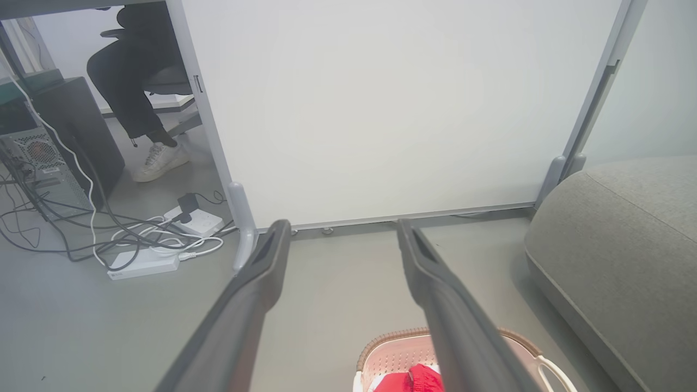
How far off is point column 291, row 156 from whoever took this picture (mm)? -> 684 mm
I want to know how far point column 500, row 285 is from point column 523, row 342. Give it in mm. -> 309 mm
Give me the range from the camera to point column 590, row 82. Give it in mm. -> 669 mm
